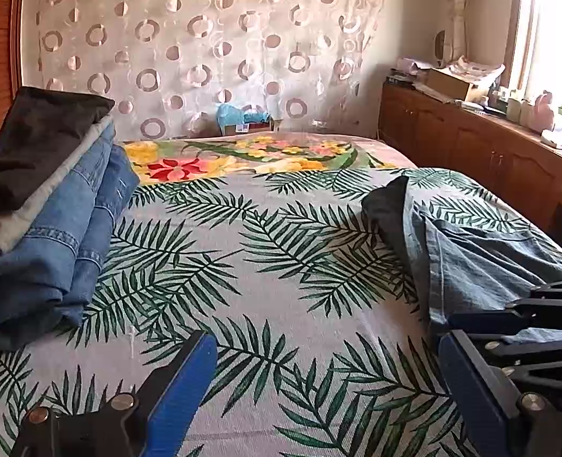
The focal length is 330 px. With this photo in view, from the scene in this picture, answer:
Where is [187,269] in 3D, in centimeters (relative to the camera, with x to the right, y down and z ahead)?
(-8.1, 3.4, 27.5)

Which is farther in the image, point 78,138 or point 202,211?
point 202,211

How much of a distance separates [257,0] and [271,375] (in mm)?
1967

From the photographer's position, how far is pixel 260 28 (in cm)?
165.8

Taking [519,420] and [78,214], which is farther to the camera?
[78,214]

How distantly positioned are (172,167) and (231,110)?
0.898 metres

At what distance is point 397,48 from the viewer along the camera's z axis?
185.1cm

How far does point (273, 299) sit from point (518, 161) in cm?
136.2

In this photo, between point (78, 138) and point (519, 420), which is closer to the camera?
point (519, 420)

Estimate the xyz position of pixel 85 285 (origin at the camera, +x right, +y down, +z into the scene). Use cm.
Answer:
(-15.5, 4.1, 22.2)

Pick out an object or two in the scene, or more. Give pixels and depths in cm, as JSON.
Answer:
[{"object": "curtain", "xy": [202, 28], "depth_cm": 158.3}, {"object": "bed", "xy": [281, 372], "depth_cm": 19.2}]

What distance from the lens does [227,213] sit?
0.354m

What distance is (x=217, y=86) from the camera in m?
1.790

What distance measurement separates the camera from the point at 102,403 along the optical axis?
0.162 metres

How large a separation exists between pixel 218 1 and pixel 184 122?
2.457 feet

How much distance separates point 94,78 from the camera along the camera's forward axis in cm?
155.0

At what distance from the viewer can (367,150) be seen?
51.38 inches

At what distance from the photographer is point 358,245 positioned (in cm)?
31.0
